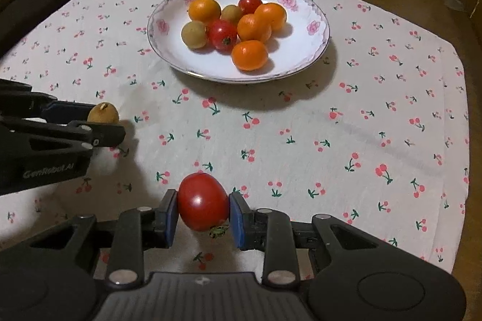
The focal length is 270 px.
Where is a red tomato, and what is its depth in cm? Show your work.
Pixel: (202, 199)
Opposite edges: (190, 174), (213, 226)
Apparent size = sqrt((213 - 190)^2 + (226 - 174)^2) = 57 px
Physical size ≈ 3.0 cm
Distance = focal length * physical size / apparent size = 270 * 3.0 / 57 = 14.2 cm
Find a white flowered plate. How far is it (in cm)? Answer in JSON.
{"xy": [294, 47], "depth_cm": 25.8}
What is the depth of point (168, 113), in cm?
24.3
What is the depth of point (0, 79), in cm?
16.9
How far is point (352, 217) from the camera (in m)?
0.174
